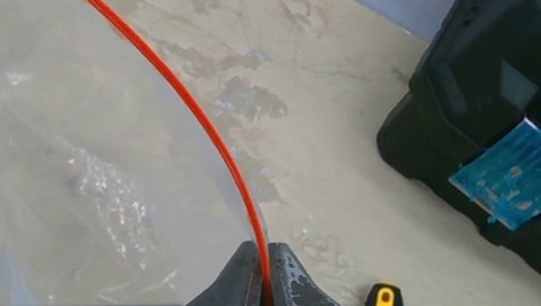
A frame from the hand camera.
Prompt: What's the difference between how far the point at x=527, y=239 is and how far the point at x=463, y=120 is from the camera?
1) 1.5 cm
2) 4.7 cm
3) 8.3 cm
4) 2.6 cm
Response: 3

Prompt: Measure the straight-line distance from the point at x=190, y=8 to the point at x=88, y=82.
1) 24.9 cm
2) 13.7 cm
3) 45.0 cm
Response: 2

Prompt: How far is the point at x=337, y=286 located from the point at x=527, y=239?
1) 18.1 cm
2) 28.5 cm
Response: 1

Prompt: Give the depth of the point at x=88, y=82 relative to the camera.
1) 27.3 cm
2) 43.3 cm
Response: 2

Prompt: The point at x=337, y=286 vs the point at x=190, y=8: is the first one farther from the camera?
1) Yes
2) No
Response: 2

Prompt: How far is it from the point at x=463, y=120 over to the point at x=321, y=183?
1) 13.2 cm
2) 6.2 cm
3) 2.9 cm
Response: 1

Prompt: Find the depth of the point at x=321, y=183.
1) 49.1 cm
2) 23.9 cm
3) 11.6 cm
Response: 1

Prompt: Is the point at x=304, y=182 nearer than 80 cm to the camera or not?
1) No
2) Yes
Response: 2

